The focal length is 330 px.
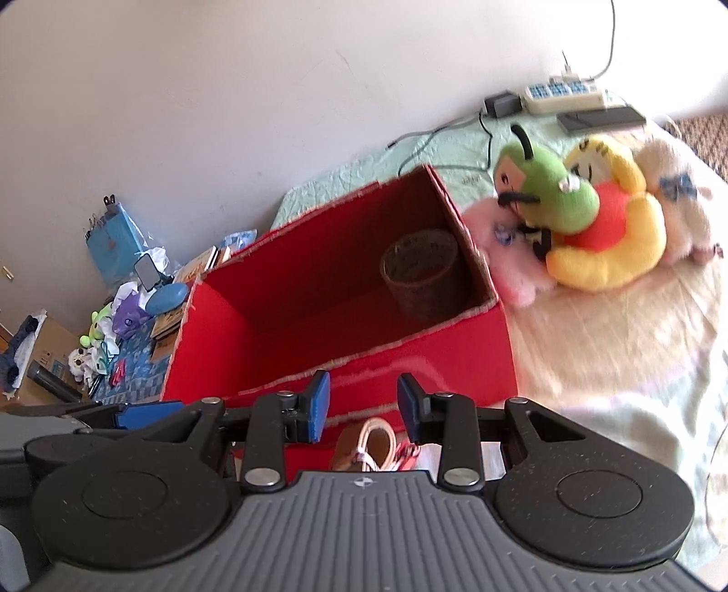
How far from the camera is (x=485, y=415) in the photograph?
8.7cm

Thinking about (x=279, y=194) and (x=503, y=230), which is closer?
(x=503, y=230)

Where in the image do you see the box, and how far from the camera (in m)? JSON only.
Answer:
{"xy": [409, 359], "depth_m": 0.201}

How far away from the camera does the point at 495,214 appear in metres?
0.316

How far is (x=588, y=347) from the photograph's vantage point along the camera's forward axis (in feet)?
0.826

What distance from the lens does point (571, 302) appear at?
0.940ft

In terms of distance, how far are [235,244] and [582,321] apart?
0.699m

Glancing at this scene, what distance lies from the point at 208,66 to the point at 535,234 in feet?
2.280

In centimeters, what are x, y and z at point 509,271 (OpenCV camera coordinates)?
(13.5, -2.2, 29.7)

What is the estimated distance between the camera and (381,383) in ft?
0.711

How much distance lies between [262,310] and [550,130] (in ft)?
1.826

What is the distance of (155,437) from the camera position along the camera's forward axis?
6.3 cm

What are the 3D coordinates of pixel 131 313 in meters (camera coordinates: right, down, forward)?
(-0.617, 0.049, 0.739)

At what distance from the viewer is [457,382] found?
0.228m

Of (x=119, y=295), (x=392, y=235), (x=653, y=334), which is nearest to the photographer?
(x=653, y=334)

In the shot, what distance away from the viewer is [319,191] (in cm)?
68.9

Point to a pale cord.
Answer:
(368, 444)

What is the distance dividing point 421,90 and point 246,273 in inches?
20.17

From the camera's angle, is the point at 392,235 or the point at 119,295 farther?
the point at 119,295
